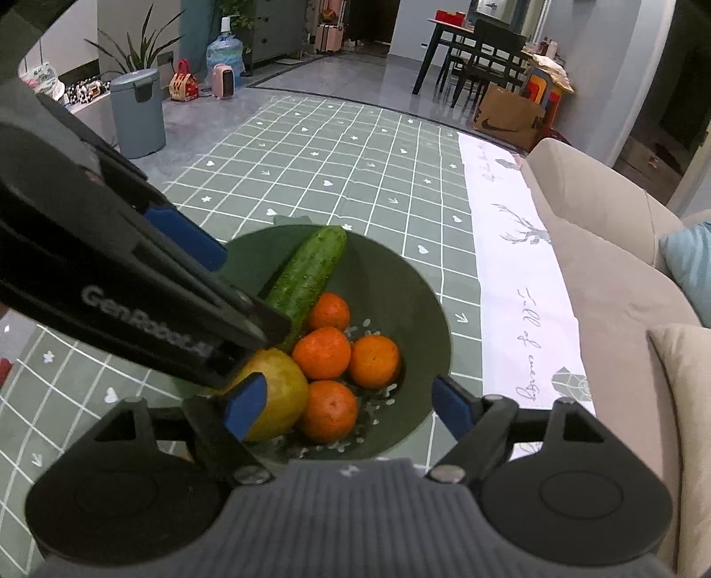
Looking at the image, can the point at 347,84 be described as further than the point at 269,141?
Yes

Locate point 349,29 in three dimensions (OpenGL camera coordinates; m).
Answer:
(-0.024, 3.817, -3.558)

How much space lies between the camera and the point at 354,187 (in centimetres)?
47.0

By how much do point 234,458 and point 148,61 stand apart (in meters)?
2.08

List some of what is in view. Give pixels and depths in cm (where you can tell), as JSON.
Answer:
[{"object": "bowl", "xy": [418, 303], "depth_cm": 25.7}, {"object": "water bottle", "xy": [225, 49]}, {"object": "grey bin", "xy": [138, 111], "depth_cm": 105.0}, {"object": "oranges", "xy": [322, 354], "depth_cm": 23.9}, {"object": "cucumber", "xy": [307, 276], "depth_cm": 24.8}, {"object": "round fruit", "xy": [271, 400]}]

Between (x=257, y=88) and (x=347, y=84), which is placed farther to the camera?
(x=347, y=84)

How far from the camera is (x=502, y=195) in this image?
54.9 cm

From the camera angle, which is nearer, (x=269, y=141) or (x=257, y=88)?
(x=269, y=141)

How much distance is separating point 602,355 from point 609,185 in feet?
1.79

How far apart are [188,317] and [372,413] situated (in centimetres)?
21.1

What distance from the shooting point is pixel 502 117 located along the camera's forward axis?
6.196 ft

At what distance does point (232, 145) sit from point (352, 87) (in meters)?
2.27

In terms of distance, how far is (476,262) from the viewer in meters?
0.41

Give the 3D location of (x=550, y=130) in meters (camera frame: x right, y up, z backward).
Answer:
(1.392, 1.185, -1.801)

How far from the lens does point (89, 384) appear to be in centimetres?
22.5

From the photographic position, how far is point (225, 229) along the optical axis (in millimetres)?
374

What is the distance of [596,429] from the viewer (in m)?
0.06

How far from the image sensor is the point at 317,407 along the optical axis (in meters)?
0.22
